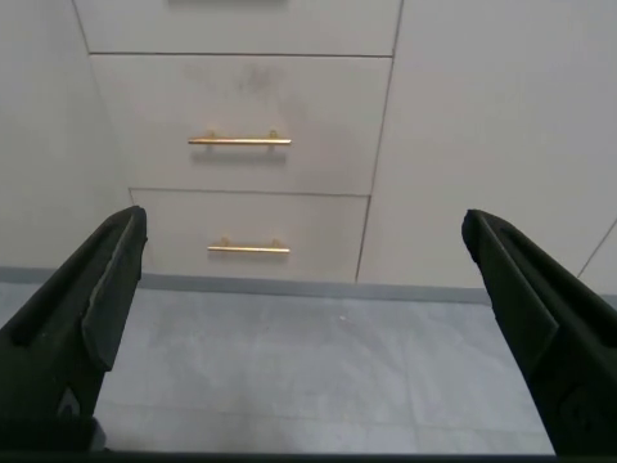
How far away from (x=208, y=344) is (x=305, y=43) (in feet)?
1.93

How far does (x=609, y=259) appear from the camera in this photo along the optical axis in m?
0.82

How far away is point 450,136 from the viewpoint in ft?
2.02

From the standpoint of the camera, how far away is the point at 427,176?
664 millimetres

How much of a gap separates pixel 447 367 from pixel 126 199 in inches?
26.66

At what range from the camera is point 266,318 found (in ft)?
2.91

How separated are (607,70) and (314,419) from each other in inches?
26.69

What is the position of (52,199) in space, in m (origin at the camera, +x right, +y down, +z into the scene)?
(-0.455, -0.056, 0.717)

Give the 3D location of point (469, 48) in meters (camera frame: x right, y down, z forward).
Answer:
(0.198, -0.226, 0.534)

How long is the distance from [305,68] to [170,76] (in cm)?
18.4

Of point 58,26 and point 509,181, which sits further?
point 509,181

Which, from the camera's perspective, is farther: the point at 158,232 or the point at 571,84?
the point at 158,232

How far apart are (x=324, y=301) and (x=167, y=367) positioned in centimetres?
35.0

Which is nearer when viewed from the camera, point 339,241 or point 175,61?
point 175,61

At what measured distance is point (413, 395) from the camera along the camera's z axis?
79.4 cm

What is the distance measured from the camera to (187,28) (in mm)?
519

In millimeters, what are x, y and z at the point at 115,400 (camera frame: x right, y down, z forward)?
(-351, 307, 741)

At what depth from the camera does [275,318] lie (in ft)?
2.92

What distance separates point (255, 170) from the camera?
26.02 inches

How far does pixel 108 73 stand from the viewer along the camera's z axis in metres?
0.56

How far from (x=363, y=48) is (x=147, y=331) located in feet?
2.19
